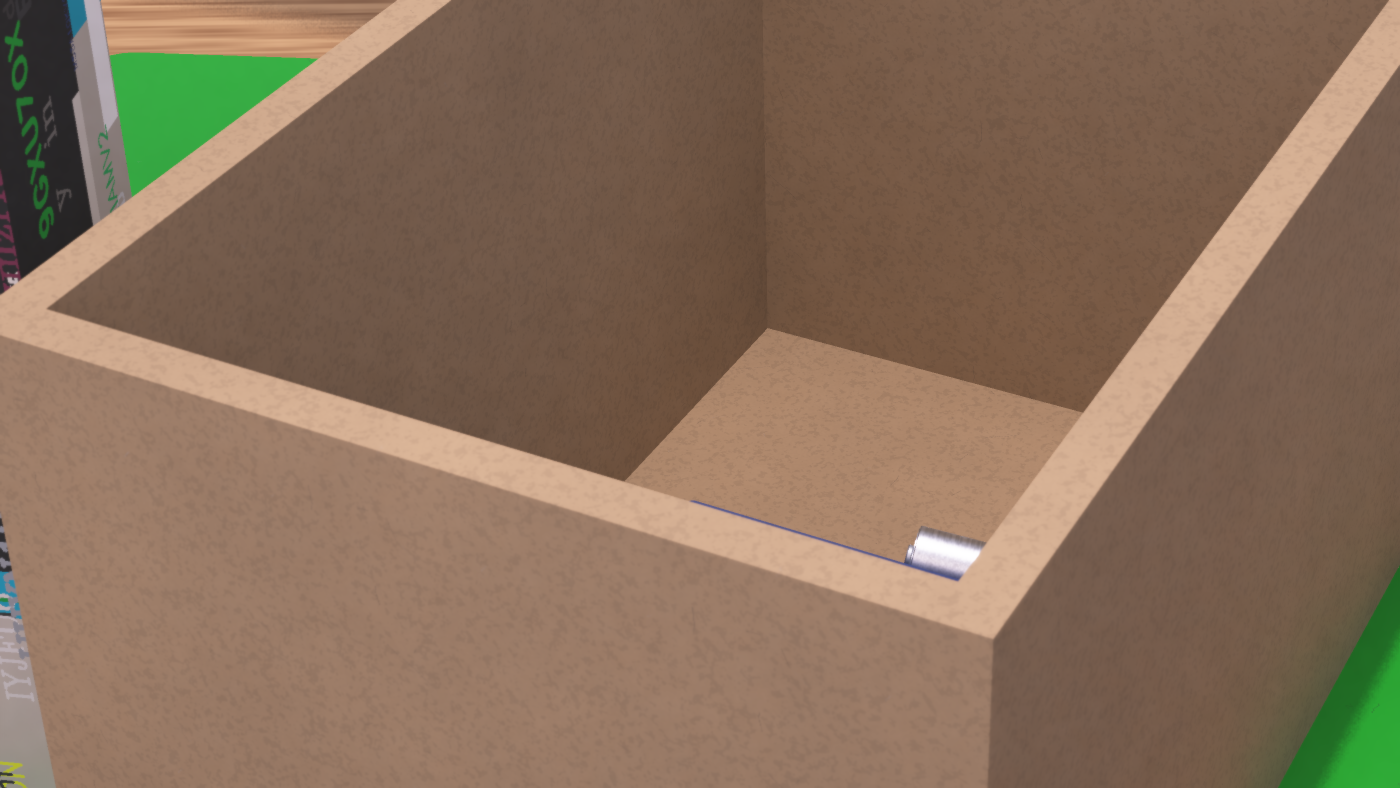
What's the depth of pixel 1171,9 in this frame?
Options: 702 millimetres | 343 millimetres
702 millimetres
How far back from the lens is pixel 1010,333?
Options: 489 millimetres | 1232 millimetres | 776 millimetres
776 millimetres
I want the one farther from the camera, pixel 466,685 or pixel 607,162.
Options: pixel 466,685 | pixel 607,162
pixel 607,162
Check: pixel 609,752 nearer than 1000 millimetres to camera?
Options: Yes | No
Yes
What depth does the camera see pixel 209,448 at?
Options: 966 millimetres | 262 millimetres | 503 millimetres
503 millimetres
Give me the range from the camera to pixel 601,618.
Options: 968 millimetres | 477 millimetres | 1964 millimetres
477 millimetres
